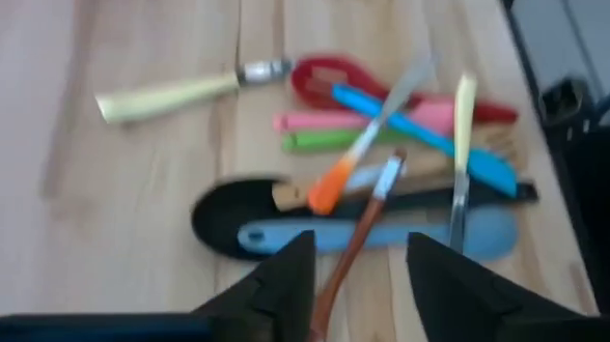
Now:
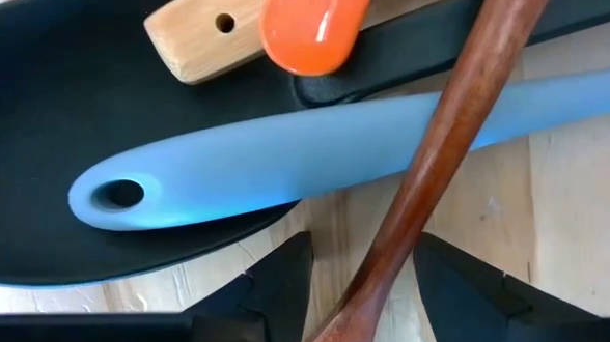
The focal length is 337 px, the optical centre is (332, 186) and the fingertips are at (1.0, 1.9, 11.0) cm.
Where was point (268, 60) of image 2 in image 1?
[303, 208]
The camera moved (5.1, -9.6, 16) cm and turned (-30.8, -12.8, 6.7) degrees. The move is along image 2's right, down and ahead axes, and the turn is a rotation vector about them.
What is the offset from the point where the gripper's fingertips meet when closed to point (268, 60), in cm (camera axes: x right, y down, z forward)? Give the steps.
Same point in image 1: (303, 208)
Lens distortion: small
Without the rotation = (303, 208) rotated by (30.8, 12.8, -6.7) degrees = (373, 12)
Disparity in x = 373 - 268 = 105 px
Pixels from centre = 373 - 332 = 41 px
Depth = (focal length · move right - pixels from centre · move ahead) / disparity = (337 · 5.1 - 41 · 16) / 105 = (1718.7 - 656) / 105 = 1062.7 / 105 = 10.1 cm
Right of the camera = (x - centre x) · depth / focal length = (268 - 332) · 10.1 / 337 = -1.9 cm
Down from the camera = (y - centre y) · depth / focal length = (60 - 186) · 10.1 / 337 = -3.8 cm
Offset = (right, down, depth) - fingertips = (-1.9, -3.8, 10.1) - (1.0, 1.9, 11.0) = (-2.9, -5.7, -0.9) cm
Would closing now pinch that exact spot? no
